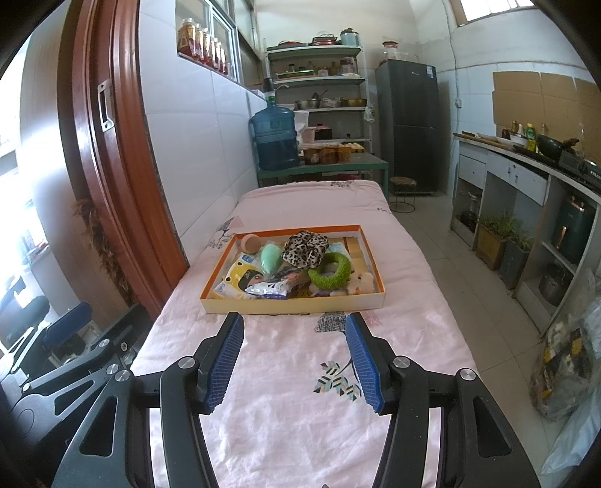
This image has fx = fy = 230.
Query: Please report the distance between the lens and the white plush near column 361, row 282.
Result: 35.2 cm
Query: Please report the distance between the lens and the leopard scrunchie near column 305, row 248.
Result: 39.1 cm
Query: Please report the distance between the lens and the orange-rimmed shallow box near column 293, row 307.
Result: 34.9 cm
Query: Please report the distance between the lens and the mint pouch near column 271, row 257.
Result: 40.7 cm
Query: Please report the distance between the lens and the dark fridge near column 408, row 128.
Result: 187.0 cm
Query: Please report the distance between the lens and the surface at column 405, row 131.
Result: 189.4 cm
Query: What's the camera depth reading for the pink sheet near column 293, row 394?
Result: 24.3 cm
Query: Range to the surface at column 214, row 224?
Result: 70.4 cm
